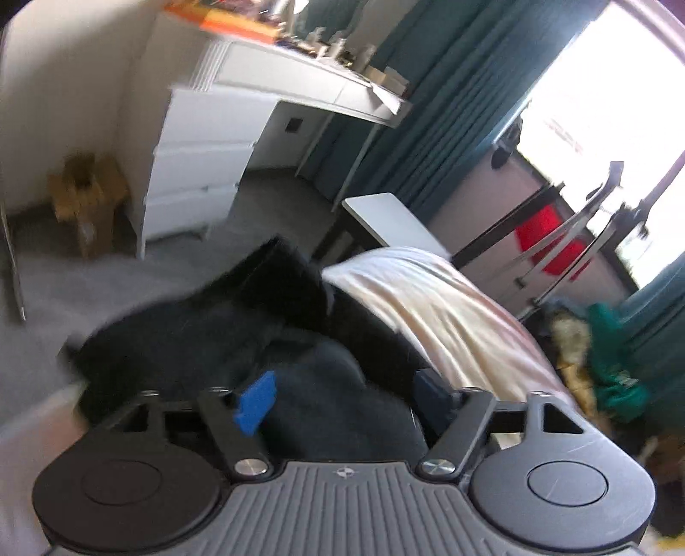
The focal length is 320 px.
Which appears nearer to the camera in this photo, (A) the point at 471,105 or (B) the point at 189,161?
(B) the point at 189,161

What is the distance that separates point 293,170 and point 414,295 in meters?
1.69

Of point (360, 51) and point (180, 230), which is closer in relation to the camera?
point (180, 230)

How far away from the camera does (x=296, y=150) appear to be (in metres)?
1.70

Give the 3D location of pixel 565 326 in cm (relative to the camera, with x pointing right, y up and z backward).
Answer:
(95.9, -11.5, -117.5)

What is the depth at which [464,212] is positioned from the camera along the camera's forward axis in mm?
1600

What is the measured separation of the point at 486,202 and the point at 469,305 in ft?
4.37

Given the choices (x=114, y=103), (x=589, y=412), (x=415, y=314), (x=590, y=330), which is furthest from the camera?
(x=590, y=330)

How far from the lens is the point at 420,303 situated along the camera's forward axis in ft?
1.24

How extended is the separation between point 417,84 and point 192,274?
1.45 metres

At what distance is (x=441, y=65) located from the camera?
1289 mm

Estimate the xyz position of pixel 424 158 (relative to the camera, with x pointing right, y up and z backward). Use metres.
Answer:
(0.396, 0.735, -1.512)

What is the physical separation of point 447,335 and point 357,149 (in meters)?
1.54

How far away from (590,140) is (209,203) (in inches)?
73.15

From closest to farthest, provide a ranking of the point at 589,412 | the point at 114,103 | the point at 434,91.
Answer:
1. the point at 114,103
2. the point at 589,412
3. the point at 434,91

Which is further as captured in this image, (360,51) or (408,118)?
(408,118)

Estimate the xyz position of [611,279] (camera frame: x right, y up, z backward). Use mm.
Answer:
(1357, 104, -1239)

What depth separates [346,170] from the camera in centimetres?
170.2

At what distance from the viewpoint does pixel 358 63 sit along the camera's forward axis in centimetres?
120.2

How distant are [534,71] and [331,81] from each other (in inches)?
40.59

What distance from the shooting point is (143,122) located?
678 mm

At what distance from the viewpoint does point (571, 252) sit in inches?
40.06

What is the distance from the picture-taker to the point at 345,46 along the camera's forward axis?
1205mm
